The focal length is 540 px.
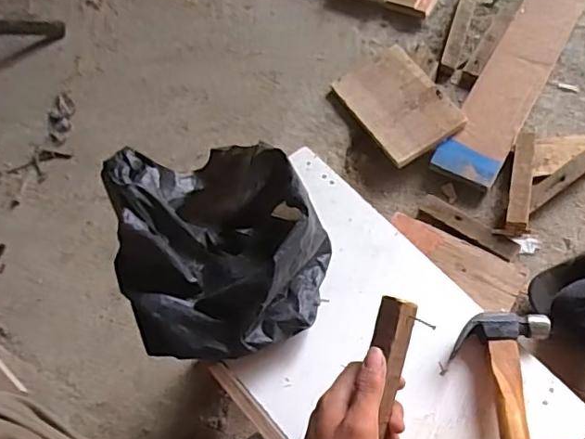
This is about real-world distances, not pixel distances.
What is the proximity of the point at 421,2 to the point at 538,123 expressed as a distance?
0.313 m

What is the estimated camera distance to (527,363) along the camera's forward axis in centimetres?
47.4

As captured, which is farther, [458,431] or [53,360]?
[53,360]

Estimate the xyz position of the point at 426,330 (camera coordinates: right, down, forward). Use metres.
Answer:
(0.131, 0.109, 0.503)

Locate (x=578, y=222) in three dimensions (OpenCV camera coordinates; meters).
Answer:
(0.458, 0.003, 0.804)

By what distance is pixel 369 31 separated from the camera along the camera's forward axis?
3.366 ft

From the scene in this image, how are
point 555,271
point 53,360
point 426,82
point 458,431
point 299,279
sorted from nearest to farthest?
point 458,431 < point 299,279 < point 555,271 < point 53,360 < point 426,82

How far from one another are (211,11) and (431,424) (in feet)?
3.017

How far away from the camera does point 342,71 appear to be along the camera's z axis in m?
0.980

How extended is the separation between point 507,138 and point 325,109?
31.2cm

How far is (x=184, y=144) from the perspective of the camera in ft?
3.202

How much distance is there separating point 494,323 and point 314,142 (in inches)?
20.86

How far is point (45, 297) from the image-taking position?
2.904ft

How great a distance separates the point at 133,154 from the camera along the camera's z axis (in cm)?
54.3

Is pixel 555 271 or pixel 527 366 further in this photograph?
pixel 555 271

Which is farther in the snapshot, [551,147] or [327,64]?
[327,64]

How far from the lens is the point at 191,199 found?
58.3 cm

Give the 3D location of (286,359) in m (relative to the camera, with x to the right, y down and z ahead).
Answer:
(-0.003, 0.137, 0.517)

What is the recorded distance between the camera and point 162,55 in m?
1.093

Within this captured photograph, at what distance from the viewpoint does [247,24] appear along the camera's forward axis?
110.0 centimetres

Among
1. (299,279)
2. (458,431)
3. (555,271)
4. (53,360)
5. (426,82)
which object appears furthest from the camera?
(426,82)

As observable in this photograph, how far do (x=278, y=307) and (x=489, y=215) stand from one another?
0.476 m

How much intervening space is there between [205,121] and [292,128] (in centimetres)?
16.1
